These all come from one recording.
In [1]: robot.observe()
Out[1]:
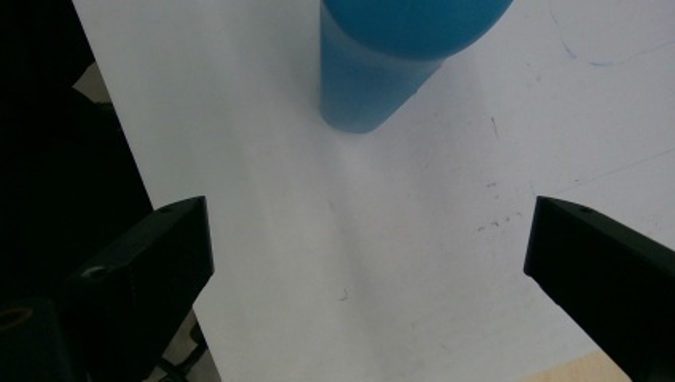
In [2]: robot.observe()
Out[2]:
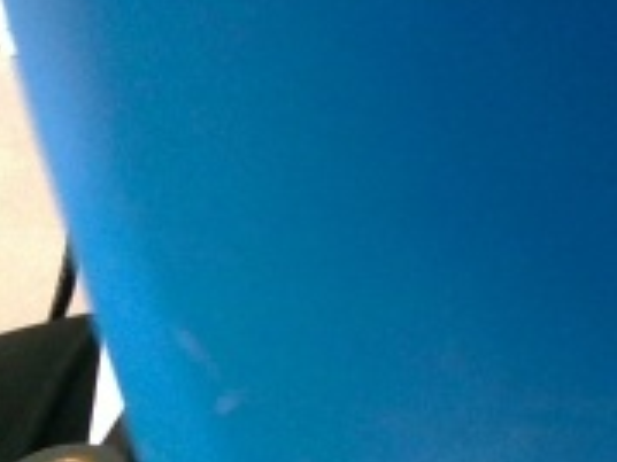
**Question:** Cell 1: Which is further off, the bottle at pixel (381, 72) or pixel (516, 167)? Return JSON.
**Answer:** {"estimate": "pixel (516, 167)"}

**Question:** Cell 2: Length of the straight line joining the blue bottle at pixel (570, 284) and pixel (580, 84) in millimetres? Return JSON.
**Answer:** {"estimate_mm": 12}

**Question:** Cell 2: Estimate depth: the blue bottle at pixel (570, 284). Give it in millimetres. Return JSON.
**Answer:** {"estimate_mm": 42}

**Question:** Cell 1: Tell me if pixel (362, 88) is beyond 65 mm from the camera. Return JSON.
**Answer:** {"estimate": true}

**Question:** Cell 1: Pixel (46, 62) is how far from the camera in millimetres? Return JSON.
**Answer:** {"estimate_mm": 424}

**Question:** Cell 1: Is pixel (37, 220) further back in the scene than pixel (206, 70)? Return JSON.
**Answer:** {"estimate": true}

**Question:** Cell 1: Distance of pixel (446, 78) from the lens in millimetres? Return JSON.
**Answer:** {"estimate_mm": 234}

